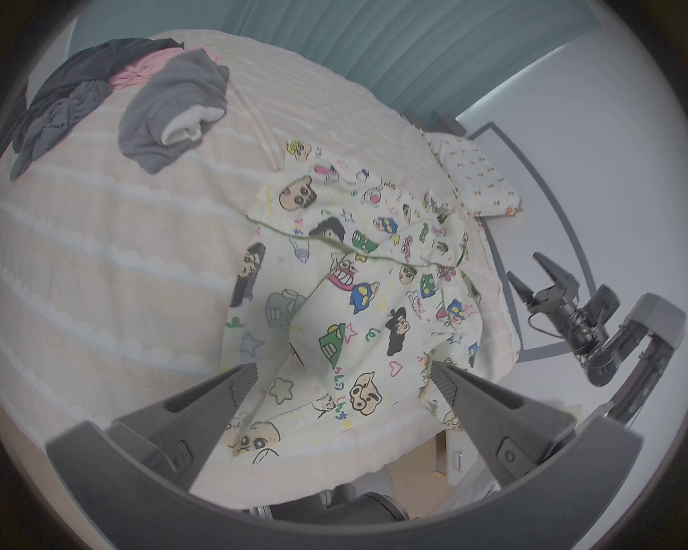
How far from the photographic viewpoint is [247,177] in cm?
20.6

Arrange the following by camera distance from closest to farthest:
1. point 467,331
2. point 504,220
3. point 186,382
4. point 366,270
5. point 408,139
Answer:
point 186,382 < point 366,270 < point 467,331 < point 408,139 < point 504,220

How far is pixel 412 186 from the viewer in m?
0.472

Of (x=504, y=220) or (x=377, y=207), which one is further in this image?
(x=504, y=220)

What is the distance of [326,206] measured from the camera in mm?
245

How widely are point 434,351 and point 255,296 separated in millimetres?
264

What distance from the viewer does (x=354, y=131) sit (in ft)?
1.384

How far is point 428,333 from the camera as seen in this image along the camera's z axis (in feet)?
0.911

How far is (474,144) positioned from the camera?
3.012 feet

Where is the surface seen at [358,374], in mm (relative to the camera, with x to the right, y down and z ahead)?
(18, 110, 188)

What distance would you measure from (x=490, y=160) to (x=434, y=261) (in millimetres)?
1158

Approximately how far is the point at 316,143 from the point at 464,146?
112.6cm

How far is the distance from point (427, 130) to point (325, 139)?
133.4cm

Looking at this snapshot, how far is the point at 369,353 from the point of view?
8.11 inches

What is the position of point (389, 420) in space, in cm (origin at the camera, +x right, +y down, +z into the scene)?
(6.0, 18.8, 19.6)

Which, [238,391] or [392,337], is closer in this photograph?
[238,391]

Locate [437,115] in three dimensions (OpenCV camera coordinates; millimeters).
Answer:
(782, -1318, 1128)

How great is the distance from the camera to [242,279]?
0.535 feet

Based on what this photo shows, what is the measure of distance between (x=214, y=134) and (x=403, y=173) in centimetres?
46.1

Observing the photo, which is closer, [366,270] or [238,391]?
[238,391]

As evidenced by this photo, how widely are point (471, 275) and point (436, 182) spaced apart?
40.3 cm

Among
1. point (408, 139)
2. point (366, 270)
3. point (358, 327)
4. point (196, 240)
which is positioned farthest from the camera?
point (408, 139)

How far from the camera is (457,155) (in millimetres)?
832
